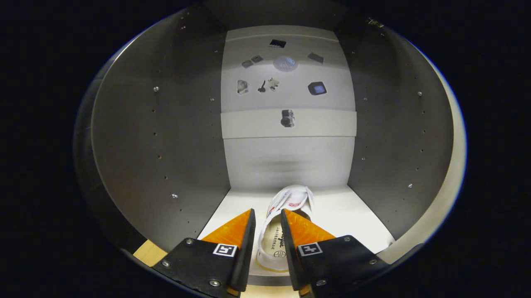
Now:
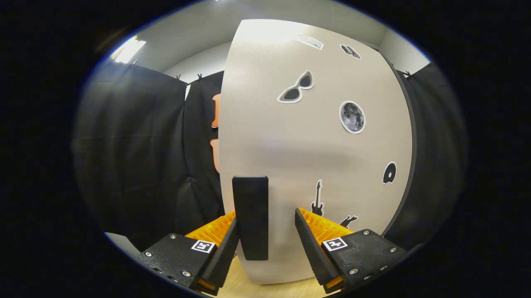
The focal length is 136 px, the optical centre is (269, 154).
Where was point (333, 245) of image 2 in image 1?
on the gripper
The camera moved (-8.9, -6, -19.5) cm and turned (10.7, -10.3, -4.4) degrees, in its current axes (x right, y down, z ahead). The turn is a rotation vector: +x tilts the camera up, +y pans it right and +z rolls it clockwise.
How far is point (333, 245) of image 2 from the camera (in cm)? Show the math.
In image 1: it moves with the camera, so can't triangulate
Estimated depth ~ 6.2 cm
